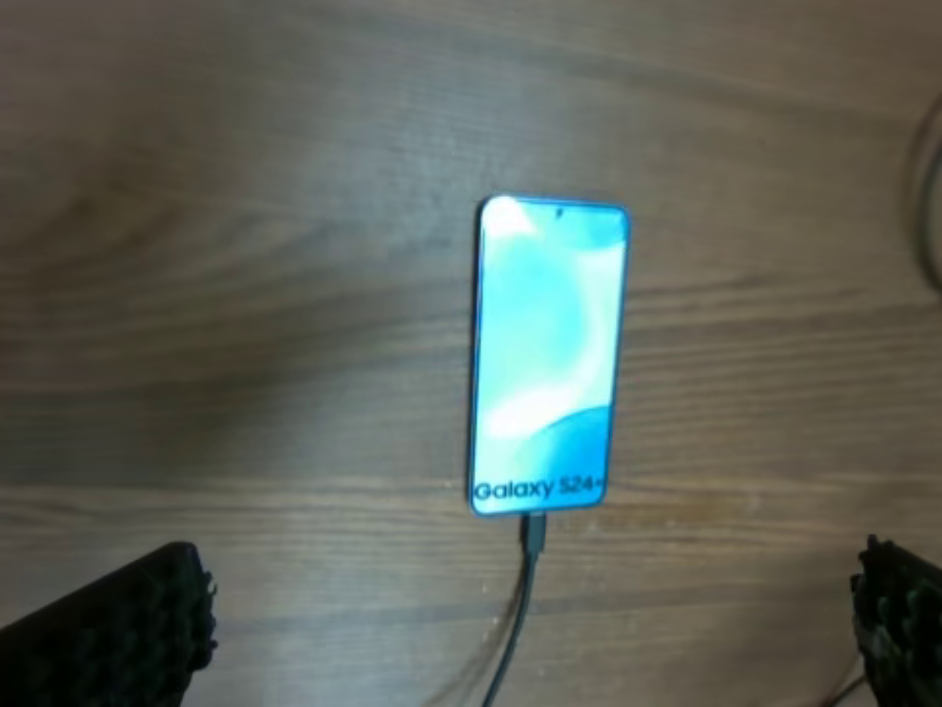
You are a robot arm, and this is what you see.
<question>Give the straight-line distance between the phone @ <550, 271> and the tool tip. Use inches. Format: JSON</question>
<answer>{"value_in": 8.8}</answer>
